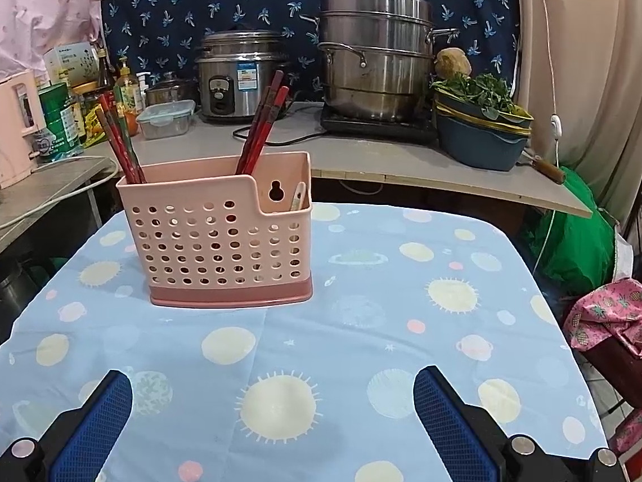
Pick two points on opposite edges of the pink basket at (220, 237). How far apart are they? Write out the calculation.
Actual size ≈ 16.0 cm
Edge pixels: (212, 158), (224, 307)
Size in the image = √((224 - 212)² + (307 - 158)²) = 149 px
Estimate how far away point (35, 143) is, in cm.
68.6
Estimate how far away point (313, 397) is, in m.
0.280
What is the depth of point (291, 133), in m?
0.794
